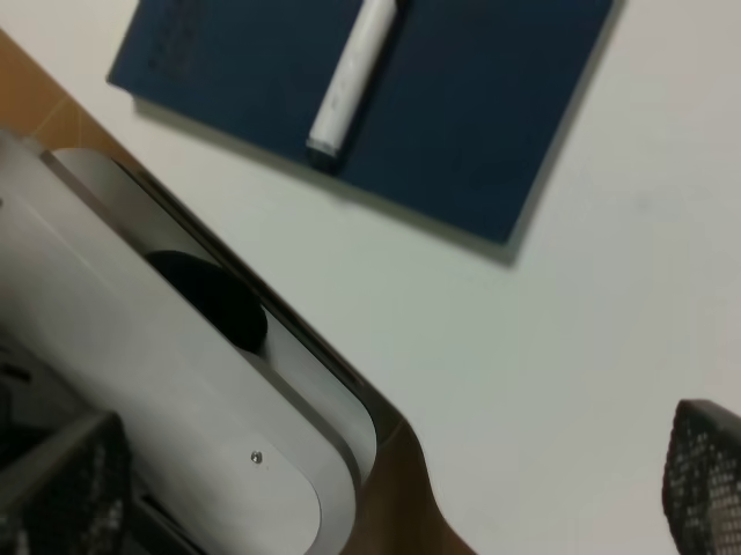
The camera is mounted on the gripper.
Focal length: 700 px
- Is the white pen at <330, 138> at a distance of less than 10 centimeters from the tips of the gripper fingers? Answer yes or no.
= no
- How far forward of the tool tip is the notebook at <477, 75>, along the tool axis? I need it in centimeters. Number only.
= 24.2
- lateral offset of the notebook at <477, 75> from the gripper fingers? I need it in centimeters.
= 4.8 to the right
